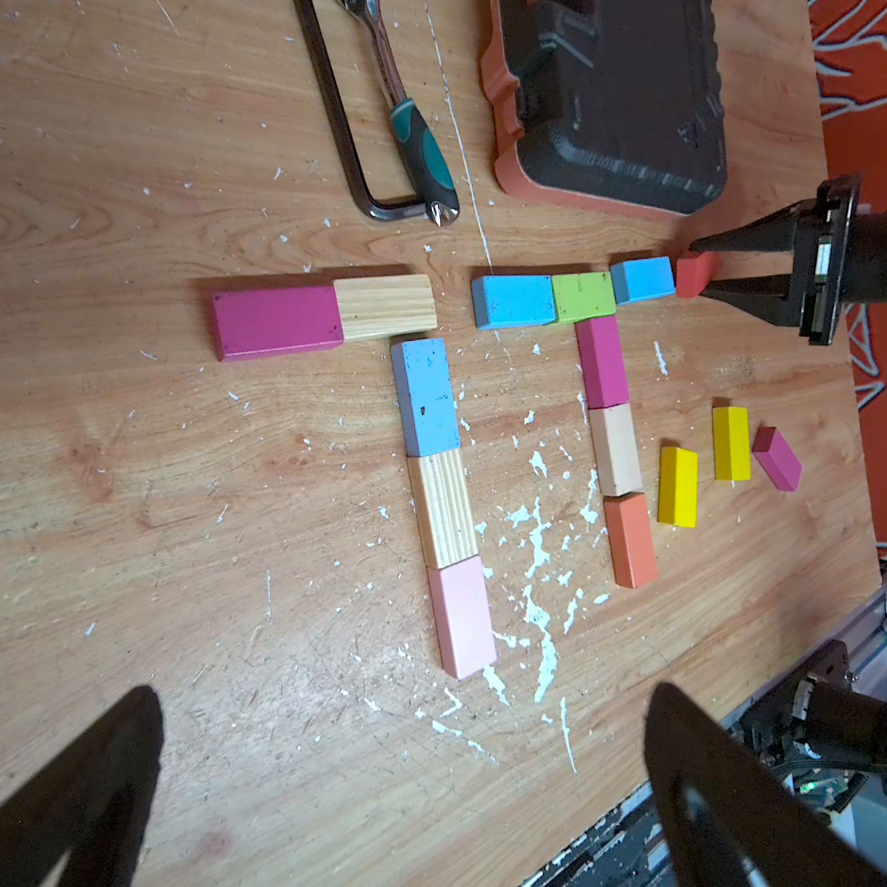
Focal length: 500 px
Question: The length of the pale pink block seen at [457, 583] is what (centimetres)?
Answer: 6.1 centimetres

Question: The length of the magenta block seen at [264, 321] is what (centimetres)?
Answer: 6.0 centimetres

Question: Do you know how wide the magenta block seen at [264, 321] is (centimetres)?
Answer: 3.0 centimetres

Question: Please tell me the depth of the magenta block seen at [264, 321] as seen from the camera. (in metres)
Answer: 0.235 metres

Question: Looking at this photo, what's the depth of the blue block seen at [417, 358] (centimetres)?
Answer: 27.6 centimetres

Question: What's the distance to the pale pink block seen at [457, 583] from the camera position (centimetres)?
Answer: 28.3 centimetres

